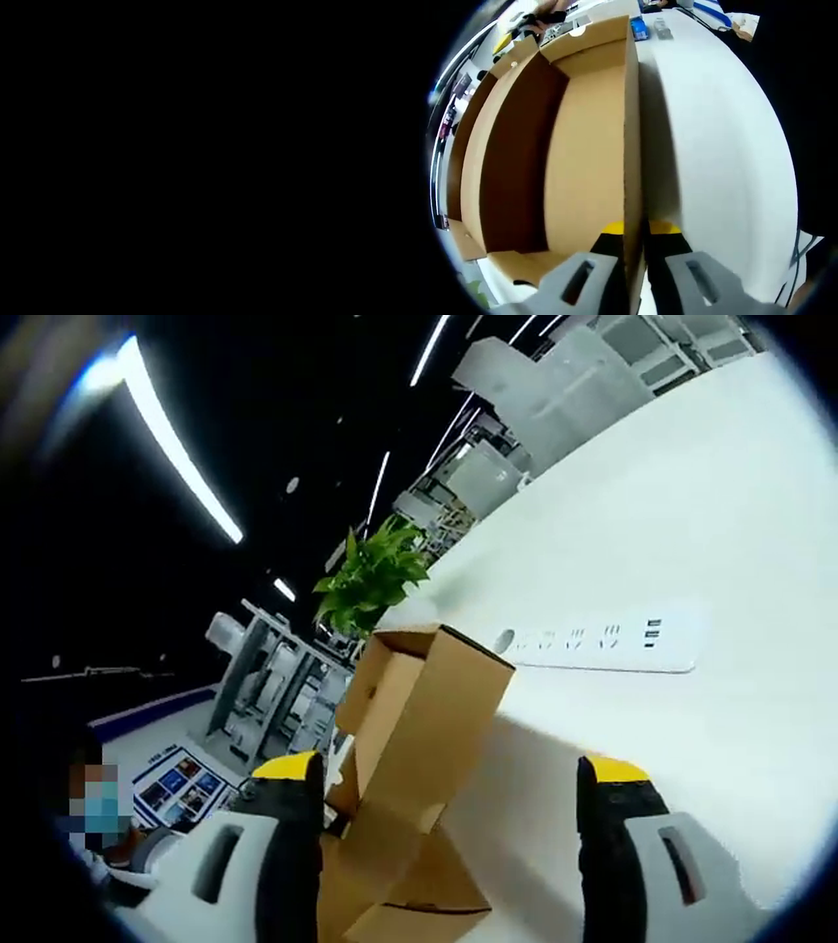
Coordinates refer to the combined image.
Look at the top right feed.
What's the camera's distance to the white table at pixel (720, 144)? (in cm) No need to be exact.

14cm

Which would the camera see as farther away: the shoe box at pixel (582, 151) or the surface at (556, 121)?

The surface at (556, 121)

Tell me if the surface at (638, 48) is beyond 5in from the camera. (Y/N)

Y

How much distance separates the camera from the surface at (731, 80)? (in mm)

159mm

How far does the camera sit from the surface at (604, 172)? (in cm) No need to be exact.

15cm

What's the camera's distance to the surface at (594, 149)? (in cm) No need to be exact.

16cm

